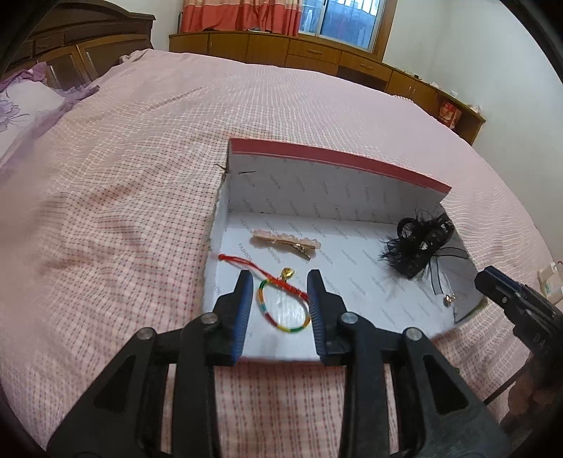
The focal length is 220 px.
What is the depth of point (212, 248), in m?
0.151
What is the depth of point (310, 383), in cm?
12.6
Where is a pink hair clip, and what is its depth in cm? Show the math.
Pixel: (285, 241)
Opposite edges: (252, 237), (316, 250)
Span in the image = √((316 − 252)² + (250 − 237)²) = 65 px
Physical span ≈ 6.5 cm
Distance from the camera = focal length × physical span / span in the image = 220 × 6.5 / 65 = 22.0 cm
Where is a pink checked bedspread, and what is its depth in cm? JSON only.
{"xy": [106, 211], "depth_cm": 18.7}
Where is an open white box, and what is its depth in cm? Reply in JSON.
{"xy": [317, 183], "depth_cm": 21.6}
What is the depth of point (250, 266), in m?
0.192
